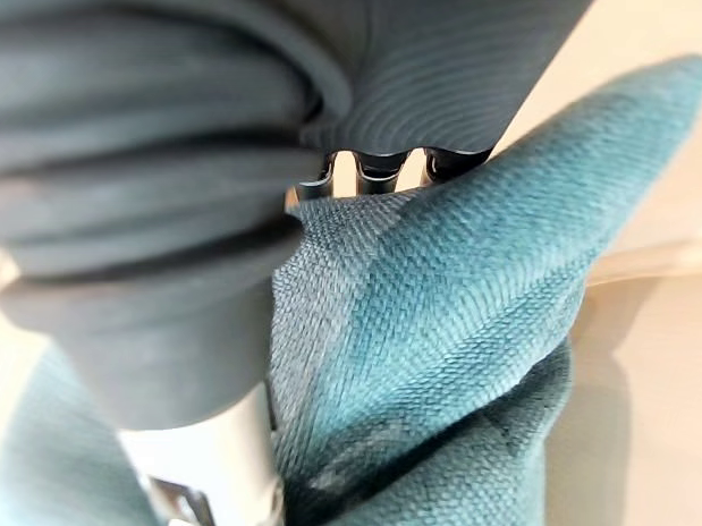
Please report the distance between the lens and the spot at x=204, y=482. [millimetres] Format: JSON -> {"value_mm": 63}
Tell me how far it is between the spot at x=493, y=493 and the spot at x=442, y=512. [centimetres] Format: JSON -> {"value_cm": 1.2}
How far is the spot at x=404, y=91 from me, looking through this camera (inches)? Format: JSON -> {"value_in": 2.7}
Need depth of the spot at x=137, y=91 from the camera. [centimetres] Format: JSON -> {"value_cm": 4.1}
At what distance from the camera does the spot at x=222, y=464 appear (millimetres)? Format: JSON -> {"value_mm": 62}
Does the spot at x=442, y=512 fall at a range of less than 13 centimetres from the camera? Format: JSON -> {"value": true}
